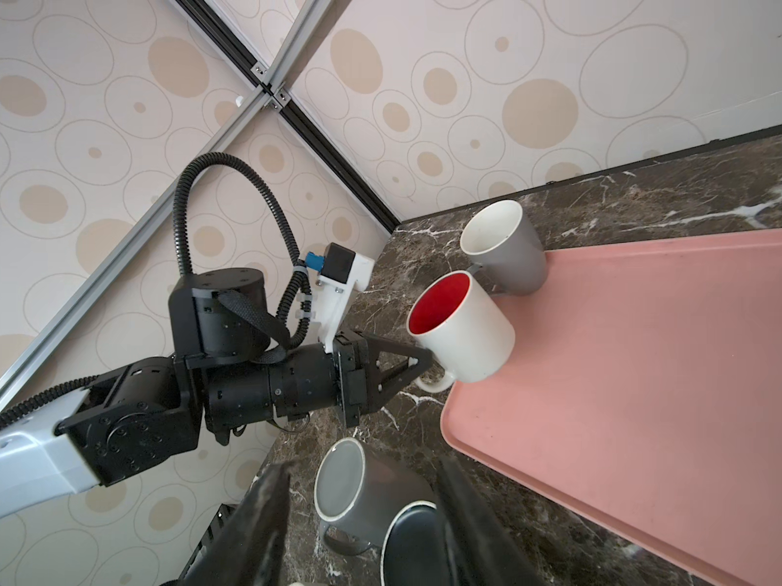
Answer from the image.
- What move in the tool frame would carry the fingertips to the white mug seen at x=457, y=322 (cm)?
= 9.2 to the right, 7.5 down, 19.6 forward
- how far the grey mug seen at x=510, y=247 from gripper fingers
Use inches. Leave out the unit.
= 13.5
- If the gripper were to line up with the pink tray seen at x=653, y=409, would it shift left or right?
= right
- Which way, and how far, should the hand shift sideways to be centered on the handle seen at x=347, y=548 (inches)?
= 0.6 to the left
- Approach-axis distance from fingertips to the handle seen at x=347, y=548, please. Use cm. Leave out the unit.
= 16.9
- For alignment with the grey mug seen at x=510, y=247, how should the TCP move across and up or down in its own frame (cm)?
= 17.4 to the right, 4.1 down
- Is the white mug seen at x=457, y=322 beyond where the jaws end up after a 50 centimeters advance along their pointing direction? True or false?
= False
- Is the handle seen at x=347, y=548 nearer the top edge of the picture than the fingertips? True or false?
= False
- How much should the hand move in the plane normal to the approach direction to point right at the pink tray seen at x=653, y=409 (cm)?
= 24.9 to the right, 12.2 down
